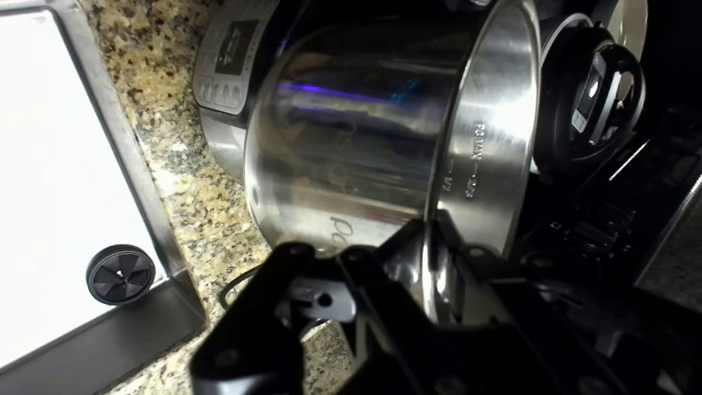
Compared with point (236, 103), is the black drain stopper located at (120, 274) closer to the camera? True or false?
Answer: false
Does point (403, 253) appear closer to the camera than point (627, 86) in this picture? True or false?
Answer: true
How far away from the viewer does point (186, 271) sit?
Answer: 49.4 centimetres
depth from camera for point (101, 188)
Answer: 52.7 centimetres
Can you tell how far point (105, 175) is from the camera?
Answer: 52.6 centimetres
